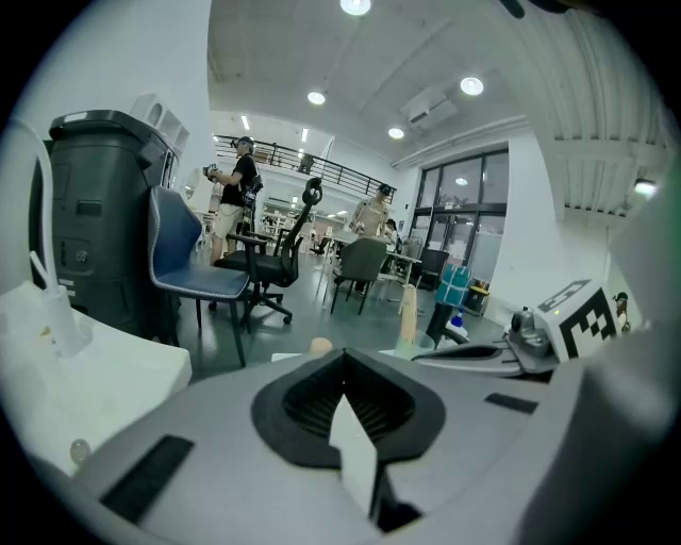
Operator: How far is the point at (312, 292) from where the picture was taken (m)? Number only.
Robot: 2.03
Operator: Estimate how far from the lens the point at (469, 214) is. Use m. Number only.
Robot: 3.67
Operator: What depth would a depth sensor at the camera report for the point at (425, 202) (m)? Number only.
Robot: 5.22
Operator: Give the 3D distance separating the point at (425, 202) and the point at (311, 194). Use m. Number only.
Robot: 5.62
